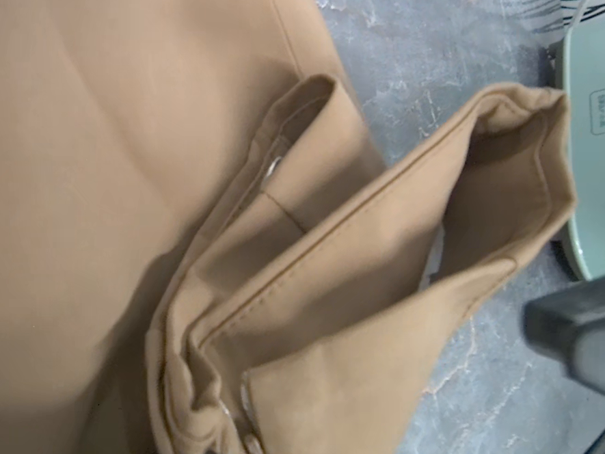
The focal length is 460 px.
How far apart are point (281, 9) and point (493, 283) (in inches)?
4.32

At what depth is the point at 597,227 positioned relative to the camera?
41.3cm

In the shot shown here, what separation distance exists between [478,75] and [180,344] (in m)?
0.31

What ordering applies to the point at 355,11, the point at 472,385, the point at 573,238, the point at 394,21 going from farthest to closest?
the point at 573,238
the point at 472,385
the point at 394,21
the point at 355,11

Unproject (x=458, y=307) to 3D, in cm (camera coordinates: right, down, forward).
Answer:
(4.1, 2.1, 14.9)

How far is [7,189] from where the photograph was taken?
0.09 m

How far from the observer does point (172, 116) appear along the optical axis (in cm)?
11.9

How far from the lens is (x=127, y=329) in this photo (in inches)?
4.39

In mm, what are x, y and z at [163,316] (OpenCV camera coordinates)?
(-35, 21, 110)

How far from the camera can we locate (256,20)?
15.3 centimetres

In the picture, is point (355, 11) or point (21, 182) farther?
point (355, 11)

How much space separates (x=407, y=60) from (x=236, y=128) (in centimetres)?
16.2

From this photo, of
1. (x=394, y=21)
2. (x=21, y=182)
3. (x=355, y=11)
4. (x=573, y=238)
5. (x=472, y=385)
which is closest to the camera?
(x=21, y=182)

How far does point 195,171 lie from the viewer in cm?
12.4

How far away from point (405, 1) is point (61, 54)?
8.86 inches

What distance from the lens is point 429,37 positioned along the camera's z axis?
0.977ft

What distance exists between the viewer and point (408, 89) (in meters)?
0.27

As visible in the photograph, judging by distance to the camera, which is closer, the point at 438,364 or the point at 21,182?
the point at 21,182

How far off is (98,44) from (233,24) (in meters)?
0.05

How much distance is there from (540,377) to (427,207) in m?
0.29

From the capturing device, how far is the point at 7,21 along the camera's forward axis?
0.284 feet

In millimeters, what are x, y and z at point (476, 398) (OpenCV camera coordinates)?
(94, 91, 307)

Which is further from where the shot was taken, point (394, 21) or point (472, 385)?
point (472, 385)
